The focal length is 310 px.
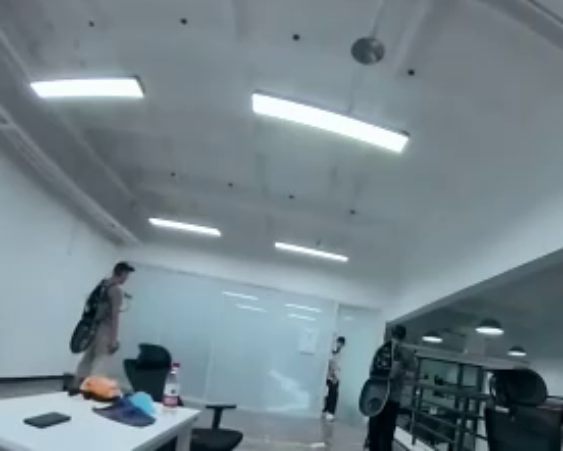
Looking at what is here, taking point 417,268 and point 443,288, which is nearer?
point 443,288

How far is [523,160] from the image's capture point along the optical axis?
2.43 metres

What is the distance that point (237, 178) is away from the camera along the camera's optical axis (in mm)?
5480

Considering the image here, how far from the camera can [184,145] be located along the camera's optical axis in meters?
5.00

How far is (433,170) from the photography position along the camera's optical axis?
3.79m

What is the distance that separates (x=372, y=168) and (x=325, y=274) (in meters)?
2.65

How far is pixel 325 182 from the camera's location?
488.7 cm

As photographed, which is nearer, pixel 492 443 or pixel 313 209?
pixel 492 443

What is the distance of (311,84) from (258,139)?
127.8 centimetres

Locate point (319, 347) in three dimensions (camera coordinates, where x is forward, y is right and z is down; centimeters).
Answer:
(553.6, 61.3, 225.7)

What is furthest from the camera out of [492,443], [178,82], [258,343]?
[258,343]

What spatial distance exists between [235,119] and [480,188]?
3.09 metres

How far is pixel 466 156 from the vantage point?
3317mm

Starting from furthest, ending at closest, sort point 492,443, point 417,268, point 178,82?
point 417,268
point 178,82
point 492,443

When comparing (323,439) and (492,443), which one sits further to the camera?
(323,439)

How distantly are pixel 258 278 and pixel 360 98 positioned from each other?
395.1cm

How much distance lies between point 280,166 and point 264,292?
2475 millimetres

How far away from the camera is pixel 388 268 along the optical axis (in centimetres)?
606.4

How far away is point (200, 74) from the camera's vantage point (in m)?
3.62

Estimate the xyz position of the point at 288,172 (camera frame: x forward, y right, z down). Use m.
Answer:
(4.934, 0.094, -0.789)

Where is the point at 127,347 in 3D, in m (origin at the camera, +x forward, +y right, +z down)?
(5.807, -3.056, 2.088)

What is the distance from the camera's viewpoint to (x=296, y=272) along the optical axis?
6215 millimetres

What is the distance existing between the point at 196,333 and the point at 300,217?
2.90 m
